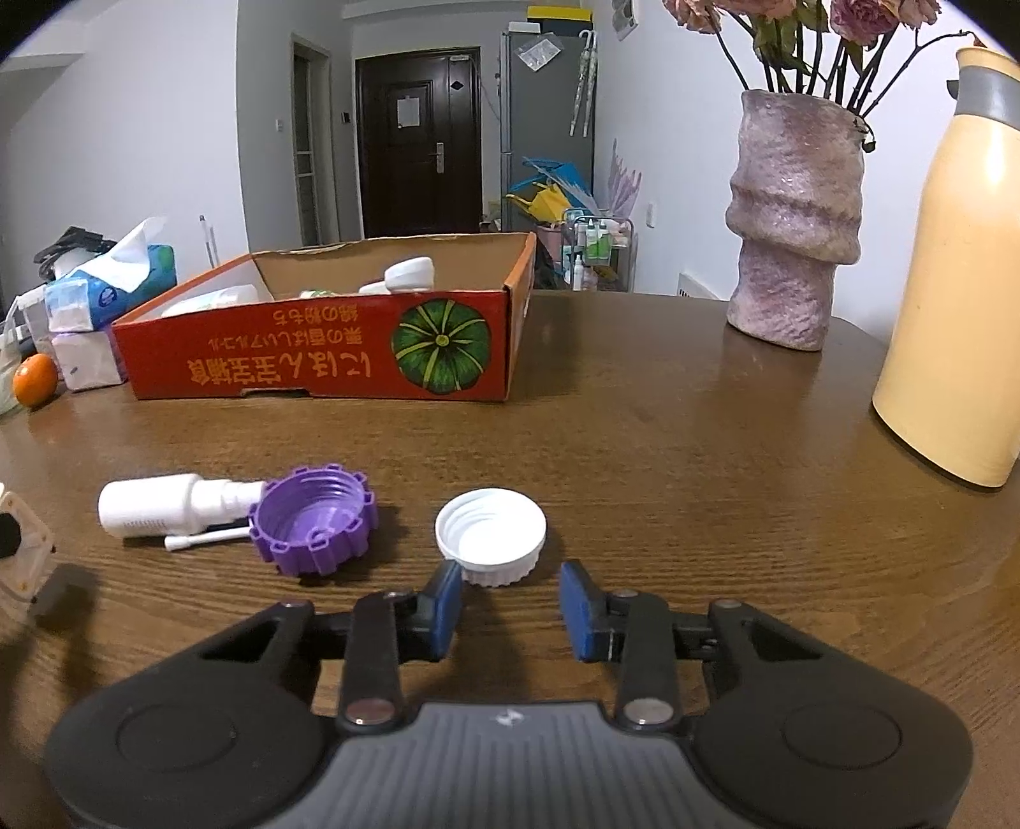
> Of the two upright gridlines in a rule-of-thirds overlay, which one, left or right, is closer to the bigger purple ridged plastic cap located at (312, 520)?
left
> On a slide of this picture viewed from its reverse side, which way from the bigger purple ridged plastic cap located at (312, 520) is the white plastic spray bottle located at (152, 507), left or right?
right
